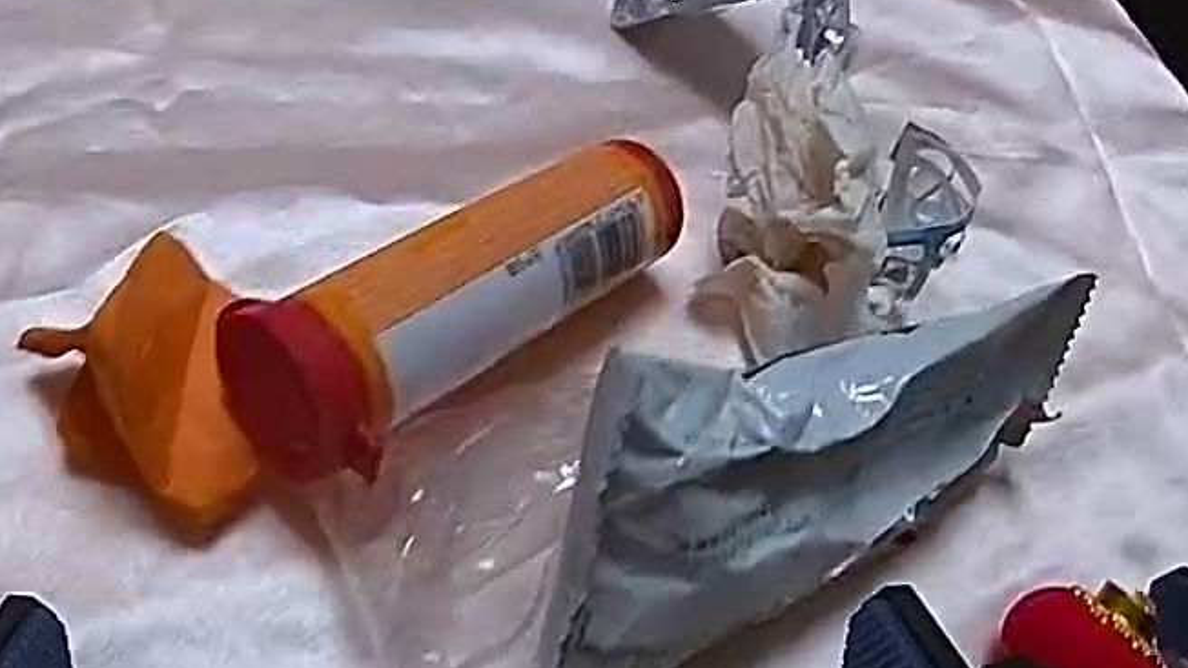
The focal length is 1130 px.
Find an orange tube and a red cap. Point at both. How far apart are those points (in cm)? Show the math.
Orange tube: at (467, 303), depth ~ 18.7 cm
Red cap: at (294, 394), depth ~ 17.4 cm
Difference across the image ~ 3.1 cm
Depth difference = 18.7 - 17.4 = 1.3 cm
Distance = sqrt(difference across the image**2 + depth difference**2) = sqrt(3.1**2 + 1.3**2) = 3.4 cm
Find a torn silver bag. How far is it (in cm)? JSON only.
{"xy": [758, 485], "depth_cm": 16.3}
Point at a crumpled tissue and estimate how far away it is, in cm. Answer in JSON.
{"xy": [804, 193], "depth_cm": 21.8}
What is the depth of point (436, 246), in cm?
19.2
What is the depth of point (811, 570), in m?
0.175
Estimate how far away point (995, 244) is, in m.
0.264
